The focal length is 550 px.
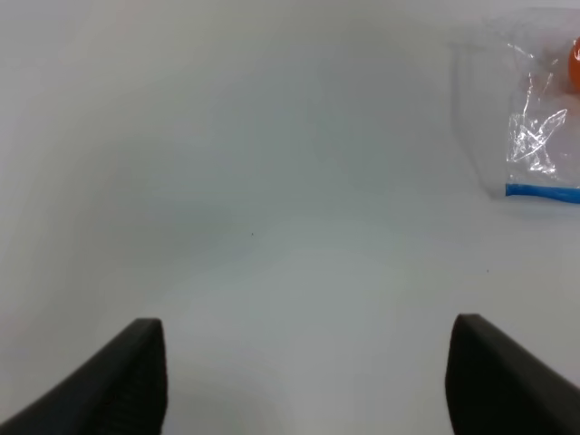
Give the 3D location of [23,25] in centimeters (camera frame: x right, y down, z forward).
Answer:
(-19.2, -13.6, 40.3)

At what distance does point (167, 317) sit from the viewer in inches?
10.67

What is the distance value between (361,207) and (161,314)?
12.4 centimetres

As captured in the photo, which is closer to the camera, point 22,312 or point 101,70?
point 22,312

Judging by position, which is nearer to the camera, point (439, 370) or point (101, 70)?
point (439, 370)

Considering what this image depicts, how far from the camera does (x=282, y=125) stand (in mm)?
352

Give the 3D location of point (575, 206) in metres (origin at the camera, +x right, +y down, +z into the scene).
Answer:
(0.165, -0.005, 0.321)

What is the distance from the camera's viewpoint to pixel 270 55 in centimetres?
39.1

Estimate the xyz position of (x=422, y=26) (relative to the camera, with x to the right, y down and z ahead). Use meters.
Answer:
(0.100, -0.140, 0.415)

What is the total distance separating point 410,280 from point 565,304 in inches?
3.08

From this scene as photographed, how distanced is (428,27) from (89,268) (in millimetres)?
295

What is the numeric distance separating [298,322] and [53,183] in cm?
16.3

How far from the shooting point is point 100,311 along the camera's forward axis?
272mm

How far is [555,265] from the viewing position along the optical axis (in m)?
0.297

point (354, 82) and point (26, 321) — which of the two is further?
point (354, 82)

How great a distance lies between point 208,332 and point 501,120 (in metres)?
0.232

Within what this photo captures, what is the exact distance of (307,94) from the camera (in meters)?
0.369

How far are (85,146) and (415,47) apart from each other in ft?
0.779

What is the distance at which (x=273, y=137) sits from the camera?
1.134 feet

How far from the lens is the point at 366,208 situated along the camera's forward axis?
31.5cm

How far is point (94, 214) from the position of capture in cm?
30.6
